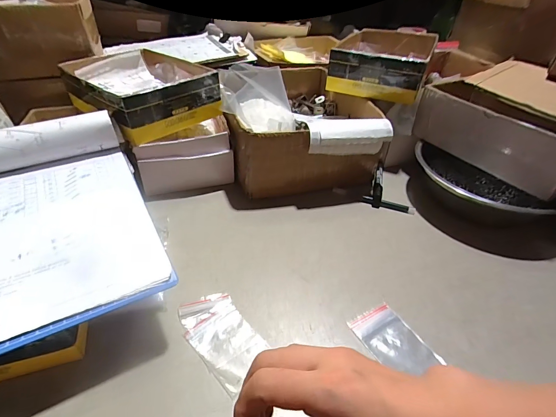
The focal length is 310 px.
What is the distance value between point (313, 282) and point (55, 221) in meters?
0.313

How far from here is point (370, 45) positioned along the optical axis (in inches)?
32.77

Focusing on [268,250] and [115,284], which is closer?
[115,284]

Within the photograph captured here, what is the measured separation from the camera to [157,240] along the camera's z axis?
345 millimetres

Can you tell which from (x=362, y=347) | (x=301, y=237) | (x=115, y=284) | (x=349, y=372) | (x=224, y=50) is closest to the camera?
(x=349, y=372)

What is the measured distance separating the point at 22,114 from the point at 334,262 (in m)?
0.641

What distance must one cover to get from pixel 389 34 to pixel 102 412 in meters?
0.941

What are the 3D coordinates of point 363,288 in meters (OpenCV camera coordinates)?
(0.111, 0.104, 0.407)

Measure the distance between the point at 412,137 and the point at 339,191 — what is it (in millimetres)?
194

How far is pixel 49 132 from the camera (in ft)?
1.378

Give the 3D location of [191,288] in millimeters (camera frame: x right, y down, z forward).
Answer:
(-107, 99, 385)

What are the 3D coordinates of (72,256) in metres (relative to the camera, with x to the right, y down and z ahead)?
(-0.209, 0.049, 0.318)

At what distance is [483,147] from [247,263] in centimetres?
43.9

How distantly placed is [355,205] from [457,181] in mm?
211

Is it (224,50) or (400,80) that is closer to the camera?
(400,80)

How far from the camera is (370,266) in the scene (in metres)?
0.438

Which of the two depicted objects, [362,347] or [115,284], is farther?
[362,347]

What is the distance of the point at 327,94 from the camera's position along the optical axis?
30.32 inches

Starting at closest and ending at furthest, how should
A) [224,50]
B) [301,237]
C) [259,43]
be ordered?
[301,237]
[224,50]
[259,43]

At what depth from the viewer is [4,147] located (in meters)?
0.403

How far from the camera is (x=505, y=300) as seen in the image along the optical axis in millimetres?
398

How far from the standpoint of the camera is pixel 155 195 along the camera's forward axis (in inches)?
21.52

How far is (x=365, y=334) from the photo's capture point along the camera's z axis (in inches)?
13.92
